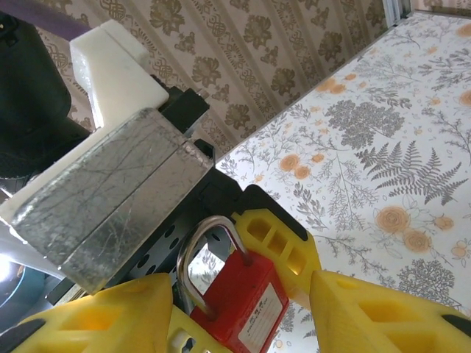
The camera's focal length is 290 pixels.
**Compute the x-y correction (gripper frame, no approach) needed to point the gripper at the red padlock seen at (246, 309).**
right: 0.003m and down: 0.024m

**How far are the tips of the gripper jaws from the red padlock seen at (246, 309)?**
about 0.026m

